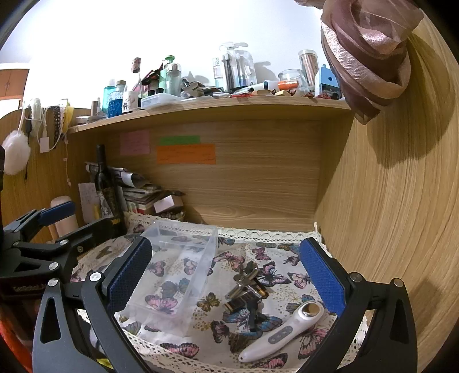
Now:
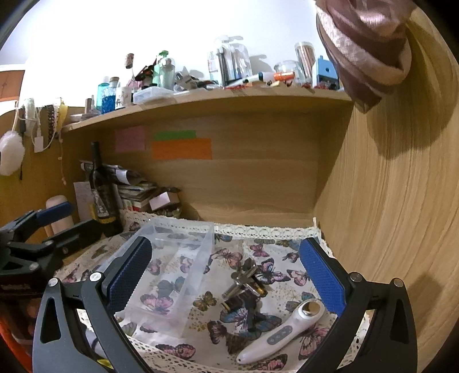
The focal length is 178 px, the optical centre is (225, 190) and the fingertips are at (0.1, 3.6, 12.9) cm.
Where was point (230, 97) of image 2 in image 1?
[235, 105]
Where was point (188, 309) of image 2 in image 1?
[192, 309]
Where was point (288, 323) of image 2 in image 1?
[288, 324]
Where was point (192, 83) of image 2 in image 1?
[199, 91]
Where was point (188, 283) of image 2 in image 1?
[192, 284]
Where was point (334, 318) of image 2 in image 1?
[333, 319]
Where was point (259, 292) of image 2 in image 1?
[261, 293]
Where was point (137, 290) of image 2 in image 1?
[140, 290]
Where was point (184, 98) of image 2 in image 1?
[191, 105]
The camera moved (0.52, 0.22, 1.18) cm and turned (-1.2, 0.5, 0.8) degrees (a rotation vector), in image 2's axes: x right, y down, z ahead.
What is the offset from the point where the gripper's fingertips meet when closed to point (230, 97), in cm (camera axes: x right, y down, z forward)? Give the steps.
Same point in image 1: (235, 105)
Lens distortion: too large to triangulate
Estimated depth: about 26.4 cm
Right of the camera: about 0.9 cm
Down from the camera: about -15.4 cm
From the fingertips = (right, down, depth) - fingertips = (0.9, -15.4, 26.4) - (0.1, 3.6, 12.9) = (0.8, -19.0, 13.5) cm
Is that point where the fingertips would close? no
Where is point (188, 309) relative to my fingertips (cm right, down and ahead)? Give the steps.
Same point in image 1: (192, 309)
Lens distortion: too large to triangulate
Estimated depth: about 23.3 cm
Right of the camera: about -5.9 cm
Down from the camera: about 19.0 cm
From the fingertips = (right, down, depth) - fingertips = (-5.9, 19.0, 23.3) - (0.1, 3.6, 12.9) = (-6.0, 15.4, 10.4) cm
Is that point where the fingertips would close? no
